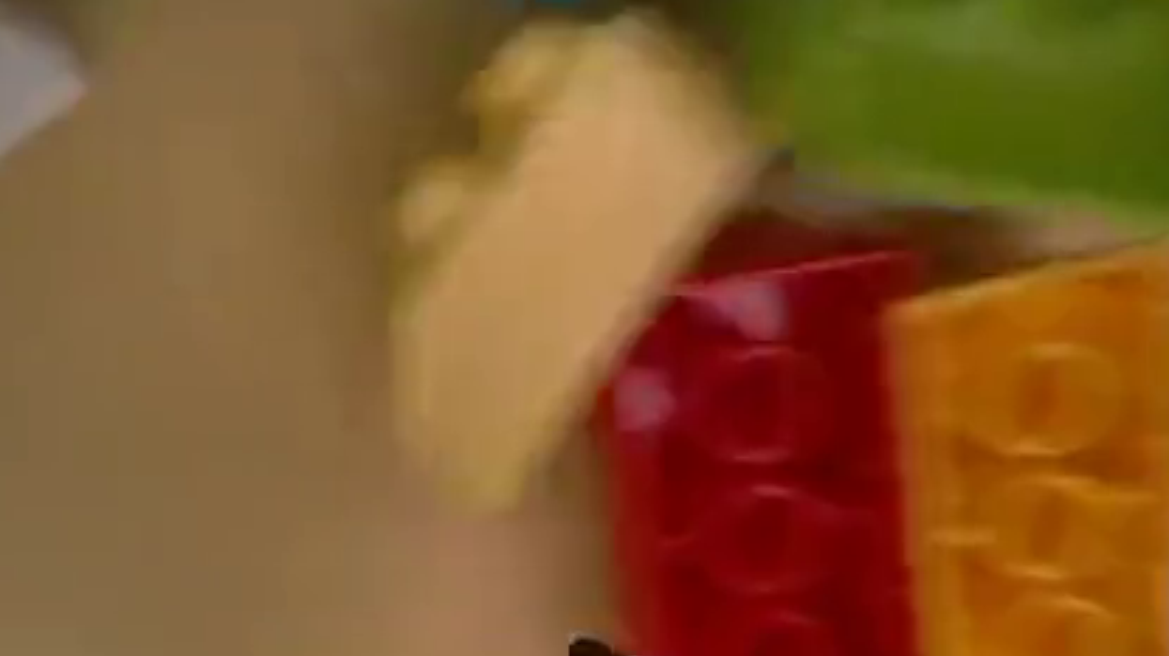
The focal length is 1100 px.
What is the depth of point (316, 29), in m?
0.127
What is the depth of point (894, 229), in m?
0.123
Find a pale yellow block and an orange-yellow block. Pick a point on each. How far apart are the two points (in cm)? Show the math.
Pale yellow block: pixel (542, 243), depth: about 10.4 cm
Orange-yellow block: pixel (1049, 398), depth: about 12.3 cm
Offset across the image: about 6.0 cm
Depth offset = 12.3 - 10.4 = 1.9 cm
Total distance = sqrt(offset across the image^2 + depth offset^2) = sqrt(6.0^2 + 1.9^2) = 6.3 cm
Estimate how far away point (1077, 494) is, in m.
0.126
